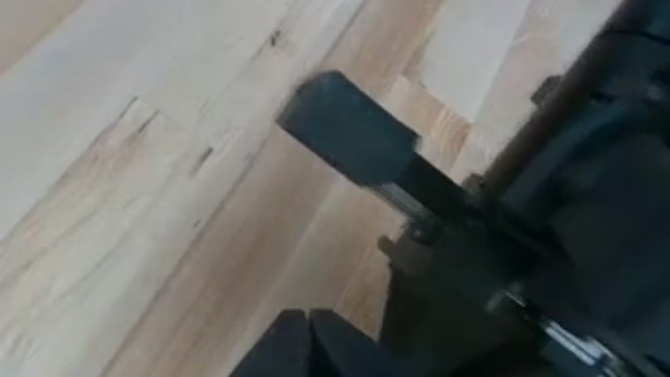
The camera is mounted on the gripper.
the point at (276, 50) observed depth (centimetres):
29
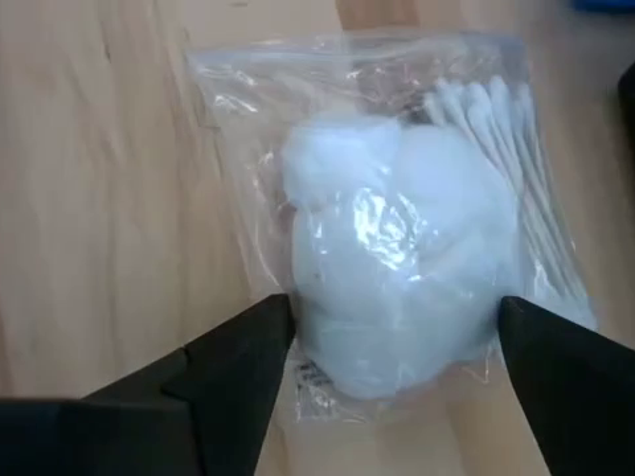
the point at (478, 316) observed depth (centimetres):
10
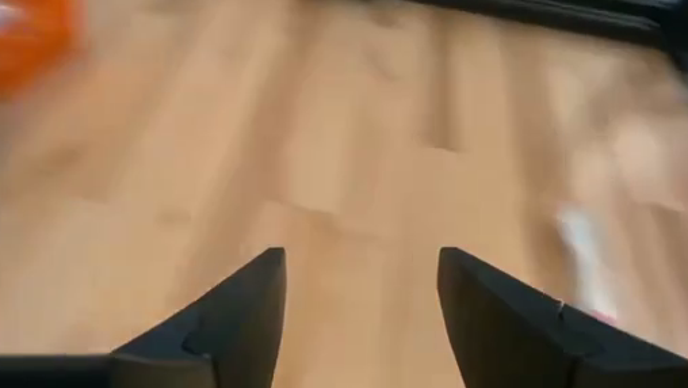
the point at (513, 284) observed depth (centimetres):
9
